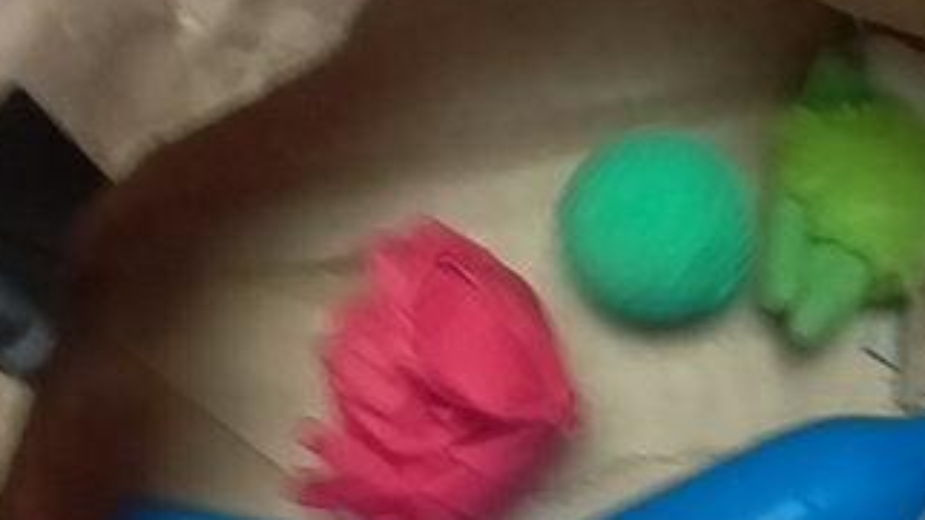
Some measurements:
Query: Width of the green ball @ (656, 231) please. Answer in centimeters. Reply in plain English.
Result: For the green ball @ (656, 231), the width is 3.9 centimeters.
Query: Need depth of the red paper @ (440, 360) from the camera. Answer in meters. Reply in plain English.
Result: In this image, the depth of the red paper @ (440, 360) is roughly 0.173 meters.
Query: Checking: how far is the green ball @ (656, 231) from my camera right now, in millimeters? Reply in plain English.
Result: The camera sees the green ball @ (656, 231) at a depth of 187 millimeters.
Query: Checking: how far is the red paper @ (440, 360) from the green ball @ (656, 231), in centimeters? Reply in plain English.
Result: A straight line from the red paper @ (440, 360) to the green ball @ (656, 231) would be 5.0 centimeters long.
